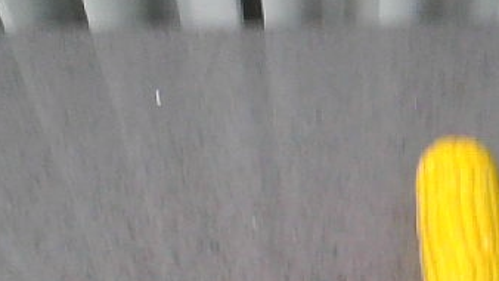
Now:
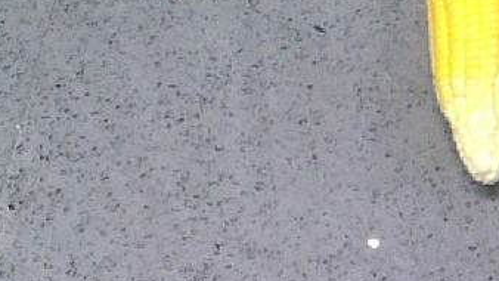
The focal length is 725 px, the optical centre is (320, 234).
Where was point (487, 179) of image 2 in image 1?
out of view
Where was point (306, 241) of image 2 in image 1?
out of view
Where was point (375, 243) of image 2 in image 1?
out of view
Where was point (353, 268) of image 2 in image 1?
out of view
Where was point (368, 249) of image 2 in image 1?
out of view
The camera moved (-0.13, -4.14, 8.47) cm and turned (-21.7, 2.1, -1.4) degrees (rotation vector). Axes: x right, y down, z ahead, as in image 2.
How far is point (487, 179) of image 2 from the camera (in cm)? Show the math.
In image 1: out of view, so can't triangulate
Depth by eye ≈ 27.0 cm
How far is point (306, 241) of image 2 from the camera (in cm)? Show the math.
In image 1: out of view, so can't triangulate
Depth by eye ≈ 28.3 cm
